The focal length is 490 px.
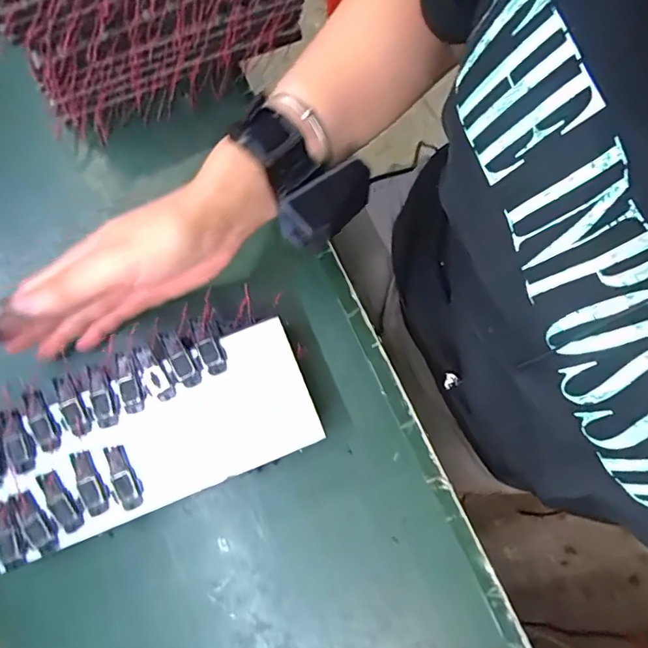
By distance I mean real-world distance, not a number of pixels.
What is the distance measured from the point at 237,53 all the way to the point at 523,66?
25.1 centimetres

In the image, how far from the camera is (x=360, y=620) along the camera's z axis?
305mm

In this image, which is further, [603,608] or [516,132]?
[603,608]

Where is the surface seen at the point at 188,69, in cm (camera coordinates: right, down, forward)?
(-10.5, -19.7, 38.0)

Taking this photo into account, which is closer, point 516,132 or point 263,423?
point 516,132

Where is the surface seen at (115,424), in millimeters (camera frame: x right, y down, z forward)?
(-126, 60, 297)

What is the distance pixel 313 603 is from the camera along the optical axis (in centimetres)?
30.8

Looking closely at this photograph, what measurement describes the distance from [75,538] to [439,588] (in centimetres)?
22.0

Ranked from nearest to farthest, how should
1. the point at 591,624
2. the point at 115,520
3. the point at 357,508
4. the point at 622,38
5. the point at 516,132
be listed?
the point at 622,38 < the point at 516,132 < the point at 115,520 < the point at 357,508 < the point at 591,624

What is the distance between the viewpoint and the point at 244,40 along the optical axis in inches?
14.69

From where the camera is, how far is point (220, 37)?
0.364 metres

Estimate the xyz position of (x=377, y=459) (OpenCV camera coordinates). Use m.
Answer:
(0.035, 0.090, 0.326)

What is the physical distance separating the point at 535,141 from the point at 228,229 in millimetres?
169

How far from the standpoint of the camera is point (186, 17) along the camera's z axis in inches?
13.61

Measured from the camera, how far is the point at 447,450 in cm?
46.3

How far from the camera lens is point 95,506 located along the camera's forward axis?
11.20 inches

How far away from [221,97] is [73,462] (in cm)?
28.7

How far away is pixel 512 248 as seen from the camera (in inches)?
9.48

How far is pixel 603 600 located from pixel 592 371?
0.961 m

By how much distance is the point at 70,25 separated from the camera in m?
0.321

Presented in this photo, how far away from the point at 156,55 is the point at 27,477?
11.80 inches

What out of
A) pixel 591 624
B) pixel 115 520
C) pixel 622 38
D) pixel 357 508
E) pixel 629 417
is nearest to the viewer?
pixel 622 38

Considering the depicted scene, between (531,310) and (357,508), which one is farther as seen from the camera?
(357,508)
